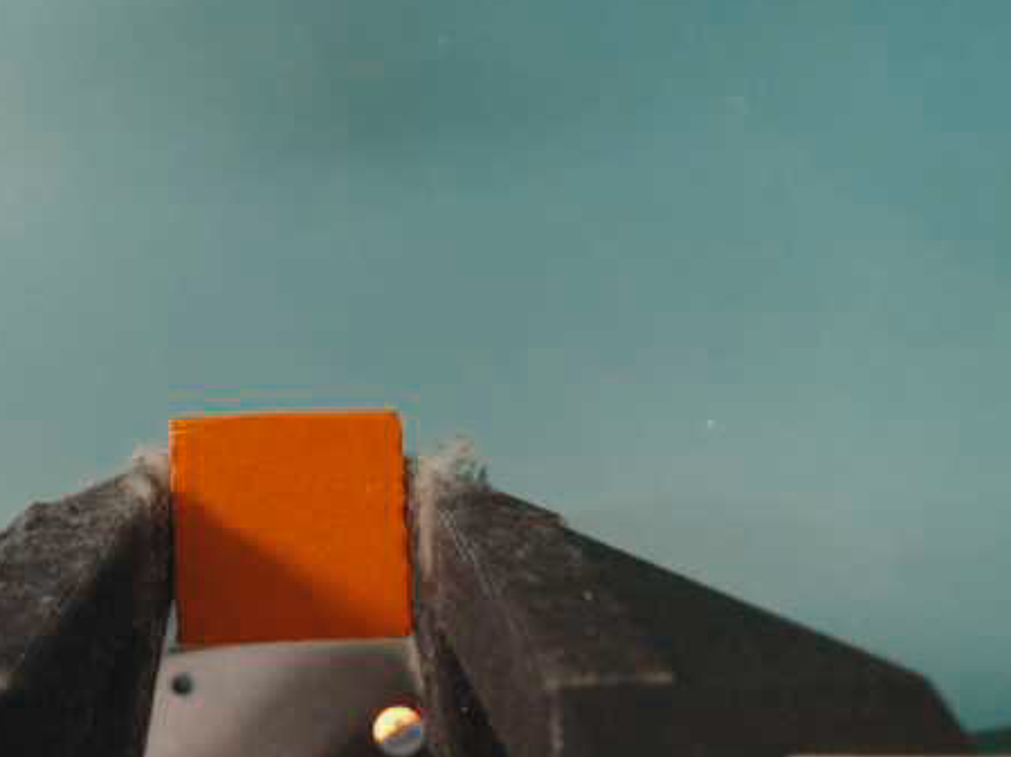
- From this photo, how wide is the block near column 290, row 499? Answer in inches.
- 1.0 in
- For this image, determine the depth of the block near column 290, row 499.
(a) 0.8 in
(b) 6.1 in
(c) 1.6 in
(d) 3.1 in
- b
